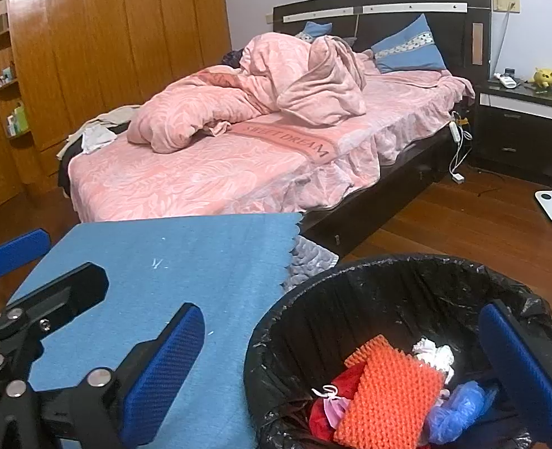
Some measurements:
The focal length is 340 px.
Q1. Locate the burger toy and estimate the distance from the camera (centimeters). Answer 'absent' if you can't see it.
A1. absent

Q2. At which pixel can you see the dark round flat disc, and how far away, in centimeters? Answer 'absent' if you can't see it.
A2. absent

Q3. Is the wooden wardrobe at pixel (x=90, y=49) nearer to the point the photo was taken from than the point at (x=484, y=73)? Answer 'absent' if you can't see it.
A3. nope

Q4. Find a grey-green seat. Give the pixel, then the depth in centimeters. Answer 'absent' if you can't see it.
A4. absent

Q5. Locate a blue plastic wad and estimate the distance from the camera (centimeters). Answer 'absent' if you can't see it.
A5. (x=455, y=412), 30.4 cm

